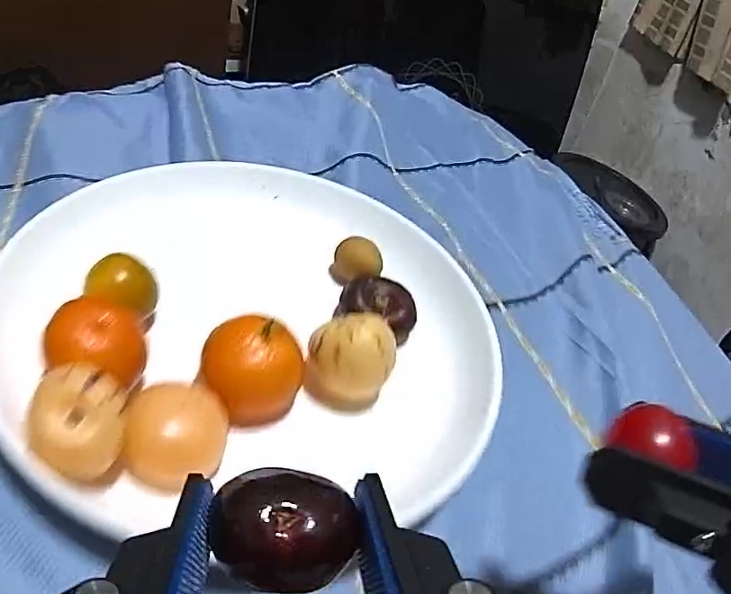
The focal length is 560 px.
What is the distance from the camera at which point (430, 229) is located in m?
0.408

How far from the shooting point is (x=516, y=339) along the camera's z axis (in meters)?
0.344

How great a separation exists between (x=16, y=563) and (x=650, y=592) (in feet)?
0.972

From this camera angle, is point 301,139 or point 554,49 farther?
point 554,49

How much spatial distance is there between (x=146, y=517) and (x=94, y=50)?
111.3 cm

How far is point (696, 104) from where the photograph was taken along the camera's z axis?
1272mm

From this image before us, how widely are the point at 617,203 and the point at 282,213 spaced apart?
1.267 meters

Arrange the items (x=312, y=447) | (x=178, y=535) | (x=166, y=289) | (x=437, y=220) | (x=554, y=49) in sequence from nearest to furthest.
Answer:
(x=178, y=535) < (x=312, y=447) < (x=166, y=289) < (x=437, y=220) < (x=554, y=49)

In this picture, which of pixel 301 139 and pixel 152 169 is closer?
pixel 152 169

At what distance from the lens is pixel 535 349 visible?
1.117ft

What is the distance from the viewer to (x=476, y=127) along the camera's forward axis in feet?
1.885

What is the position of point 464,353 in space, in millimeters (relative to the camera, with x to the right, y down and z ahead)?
(52, 28, 285)

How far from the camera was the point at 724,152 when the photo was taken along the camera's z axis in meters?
1.232

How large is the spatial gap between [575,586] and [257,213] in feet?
0.924

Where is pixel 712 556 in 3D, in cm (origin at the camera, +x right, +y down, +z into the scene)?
(8.6, 5.8, 10.3)

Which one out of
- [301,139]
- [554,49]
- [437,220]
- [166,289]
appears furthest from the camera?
[554,49]

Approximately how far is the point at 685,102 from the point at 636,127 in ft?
0.649

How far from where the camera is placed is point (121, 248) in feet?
0.962

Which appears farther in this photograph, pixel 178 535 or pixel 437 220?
pixel 437 220

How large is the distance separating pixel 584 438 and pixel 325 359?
16.2 cm

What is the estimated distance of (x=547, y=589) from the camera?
22.1cm

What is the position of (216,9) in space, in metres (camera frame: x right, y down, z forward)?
(-0.298, -0.637, 1.064)

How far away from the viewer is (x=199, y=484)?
107 mm
